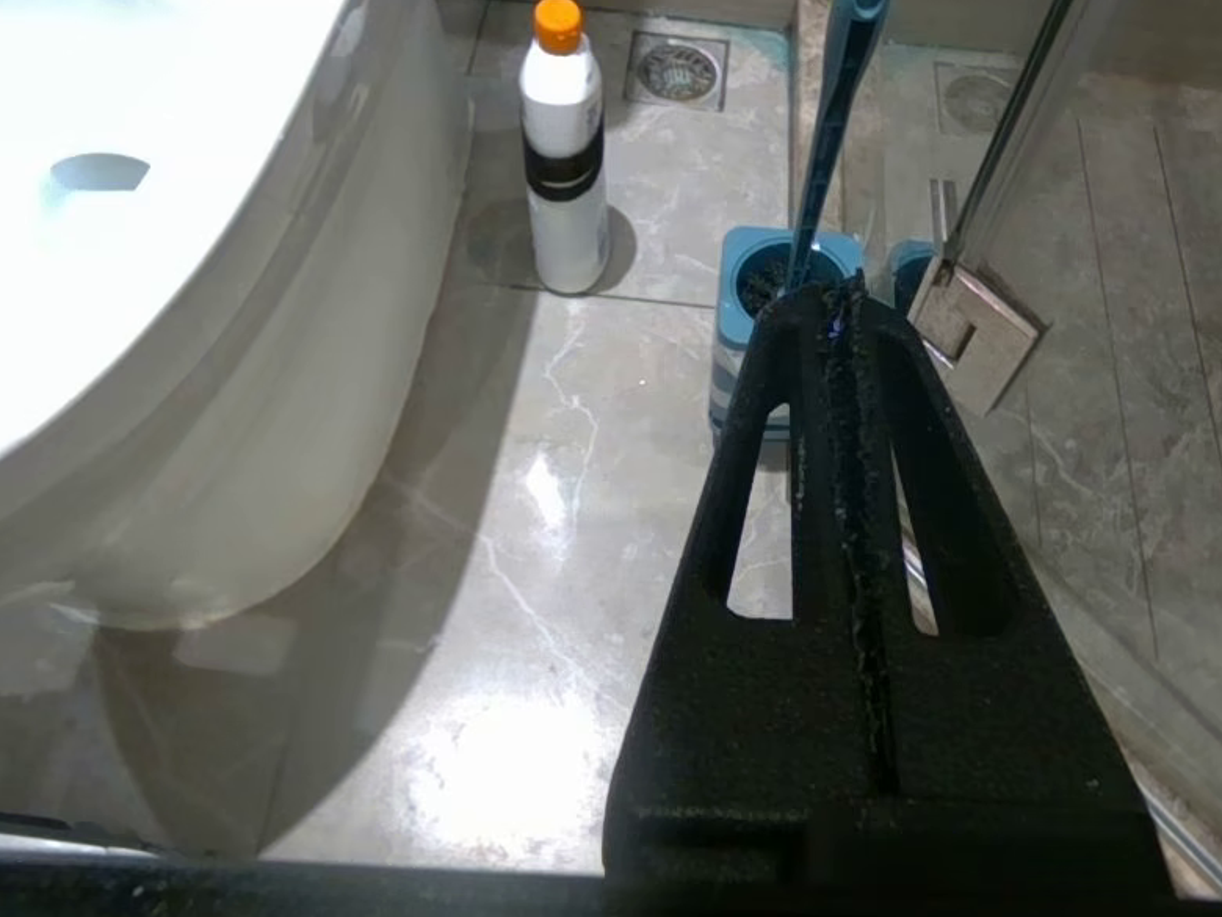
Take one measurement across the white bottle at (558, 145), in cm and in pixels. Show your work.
True size ≈ 5.8 cm
Edge pixels: (525, 147), (602, 143)
Size in pixels = sqrt((602 - 525)^2 + (147 - 143)^2) = 77 px
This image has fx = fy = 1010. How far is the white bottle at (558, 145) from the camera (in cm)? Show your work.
Depth = focal length * true size / size in pixels = 1010 * 5.8 / 77 = 76.1 cm
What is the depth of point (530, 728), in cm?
72.5
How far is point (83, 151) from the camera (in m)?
0.66
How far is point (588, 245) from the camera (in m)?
0.87
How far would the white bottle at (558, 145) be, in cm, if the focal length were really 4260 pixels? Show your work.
Depth = focal length * true size / size in pixels = 4260 * 5.8 / 77 = 320.9 cm
